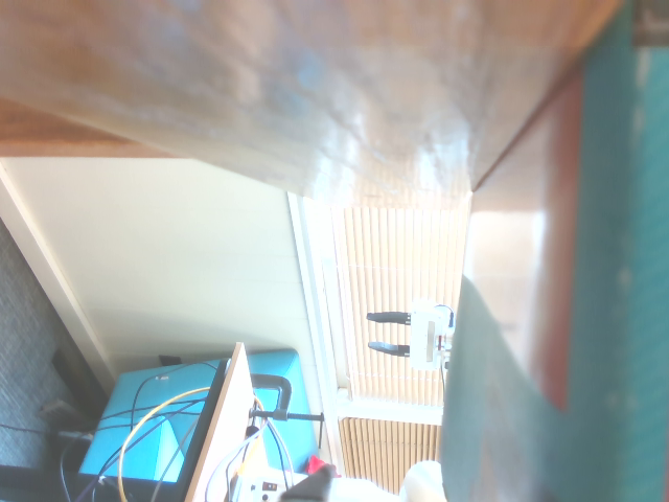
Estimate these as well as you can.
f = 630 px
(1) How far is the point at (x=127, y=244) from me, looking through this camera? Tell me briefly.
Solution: Looks like 2.38 m.
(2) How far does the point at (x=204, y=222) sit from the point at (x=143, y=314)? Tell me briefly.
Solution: Straight line: 0.62 m.
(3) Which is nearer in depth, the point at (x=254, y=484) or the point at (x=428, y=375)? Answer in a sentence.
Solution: That would be the point at (x=254, y=484).
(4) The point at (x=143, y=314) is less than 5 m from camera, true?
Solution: Yes
